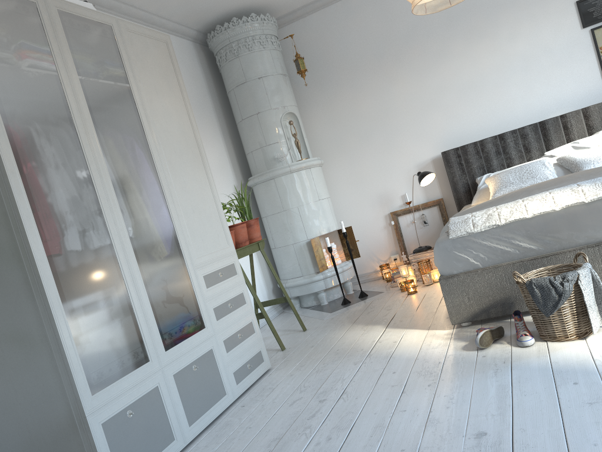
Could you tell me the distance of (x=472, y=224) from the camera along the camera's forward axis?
114 inches

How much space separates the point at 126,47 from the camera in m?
2.79

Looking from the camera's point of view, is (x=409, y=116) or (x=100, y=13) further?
(x=409, y=116)

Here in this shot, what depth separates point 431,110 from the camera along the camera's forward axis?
16.2 feet

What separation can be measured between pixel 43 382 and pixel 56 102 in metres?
2.41

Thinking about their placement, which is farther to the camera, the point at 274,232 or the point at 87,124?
the point at 274,232

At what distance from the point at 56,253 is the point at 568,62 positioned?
430 centimetres

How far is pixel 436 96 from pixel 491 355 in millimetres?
3093

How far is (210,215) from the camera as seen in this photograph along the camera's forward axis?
3128mm

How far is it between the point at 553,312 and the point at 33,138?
328 cm

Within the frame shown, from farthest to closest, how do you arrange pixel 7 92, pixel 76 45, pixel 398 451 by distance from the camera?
pixel 76 45 > pixel 7 92 > pixel 398 451

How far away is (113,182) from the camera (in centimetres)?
369

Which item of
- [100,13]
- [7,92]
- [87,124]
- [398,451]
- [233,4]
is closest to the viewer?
[398,451]

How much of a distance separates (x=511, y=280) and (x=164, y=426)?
1914 millimetres

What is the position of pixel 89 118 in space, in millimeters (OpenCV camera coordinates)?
(-976, -539, 2406)

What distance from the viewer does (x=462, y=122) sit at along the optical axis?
4847 mm

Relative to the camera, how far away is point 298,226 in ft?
15.7

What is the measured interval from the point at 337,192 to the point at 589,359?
11.5ft

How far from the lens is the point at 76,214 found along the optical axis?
3.34 metres

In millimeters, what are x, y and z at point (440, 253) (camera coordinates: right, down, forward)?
(791, 104, 2951)

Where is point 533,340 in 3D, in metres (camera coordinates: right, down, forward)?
(1.09, 0.49, 2.44)

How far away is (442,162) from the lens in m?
4.97

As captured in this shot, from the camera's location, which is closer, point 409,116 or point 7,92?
point 7,92
